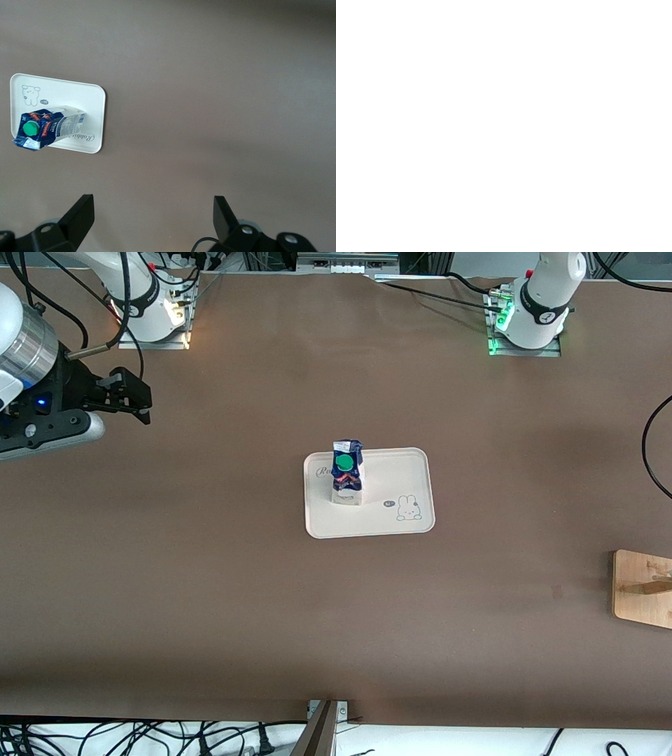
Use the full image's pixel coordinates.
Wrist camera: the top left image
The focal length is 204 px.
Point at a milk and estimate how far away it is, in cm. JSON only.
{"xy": [50, 126], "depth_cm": 49.0}
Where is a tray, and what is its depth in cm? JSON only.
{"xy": [63, 89], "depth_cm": 63.2}
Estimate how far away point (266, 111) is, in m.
0.592
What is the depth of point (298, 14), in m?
0.536
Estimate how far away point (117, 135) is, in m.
0.646
